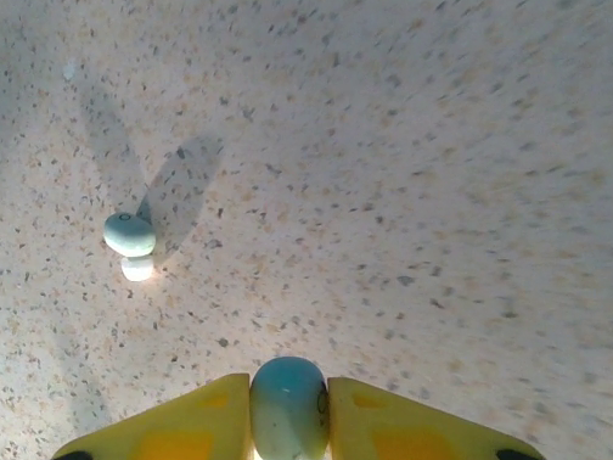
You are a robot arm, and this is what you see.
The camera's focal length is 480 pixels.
Give me the depth of point x=472, y=1. (in meters) Leave out the unit.
0.150

Give me the depth of the speckled worktop at pixel x=440, y=172. (in meters) Leave out the unit.
0.152

Give me the depth of point x=386, y=50. (in meters) Leave out the unit.
0.159

Give me the depth of point x=494, y=45. (in meters) Leave out the unit.
0.148

Give me the depth of point x=262, y=180. (in meters) Leave out the unit.
0.173

Give me the depth of point x=426, y=73. (in meters) Leave out the unit.
0.154

